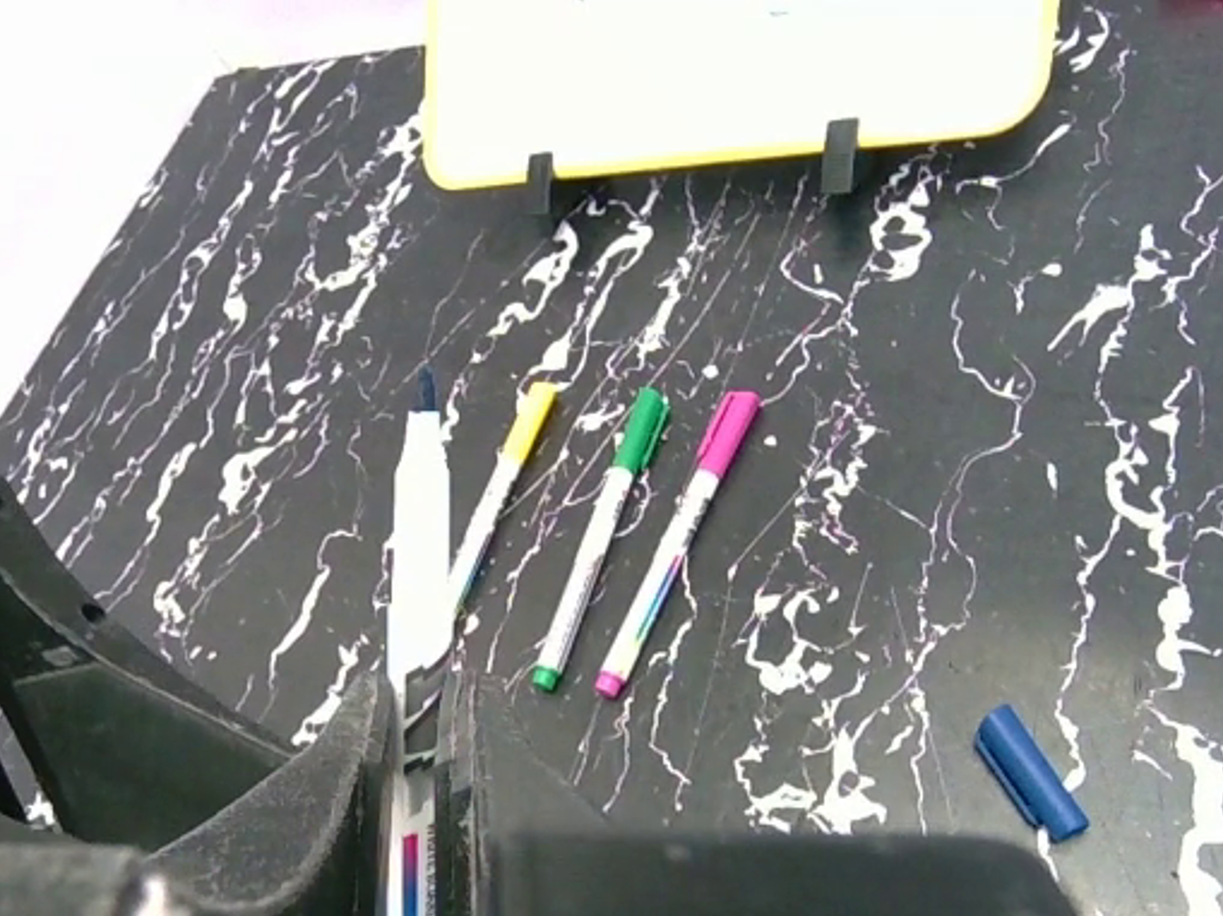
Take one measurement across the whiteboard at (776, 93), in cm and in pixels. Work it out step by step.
Actual size ≈ 29.5 cm
Opposite edges: (426, 93), (1041, 93)
Apparent size = 1041 − 426 = 615 px
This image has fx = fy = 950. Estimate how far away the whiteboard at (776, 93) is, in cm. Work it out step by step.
Depth = focal length × actual size / apparent size = 950 × 29.5 / 615 = 45.6 cm
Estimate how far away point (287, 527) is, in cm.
48.8
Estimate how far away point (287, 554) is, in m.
0.48
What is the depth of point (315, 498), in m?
0.49
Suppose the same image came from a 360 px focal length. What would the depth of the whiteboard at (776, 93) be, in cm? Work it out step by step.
Depth = focal length × actual size / apparent size = 360 × 29.5 / 615 = 17.3 cm
